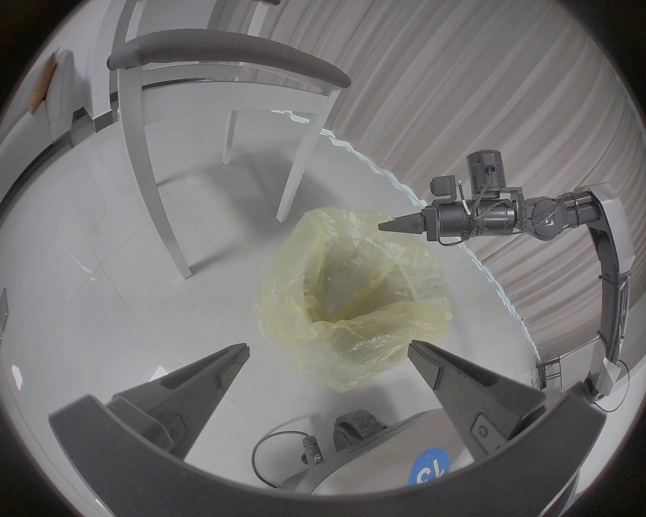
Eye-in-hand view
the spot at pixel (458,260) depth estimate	42.7 inches.
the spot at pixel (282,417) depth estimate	11.6 inches.
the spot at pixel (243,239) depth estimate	18.8 inches.
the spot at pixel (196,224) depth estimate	17.1 inches.
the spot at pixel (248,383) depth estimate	12.2 inches.
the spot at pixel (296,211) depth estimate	24.5 inches.
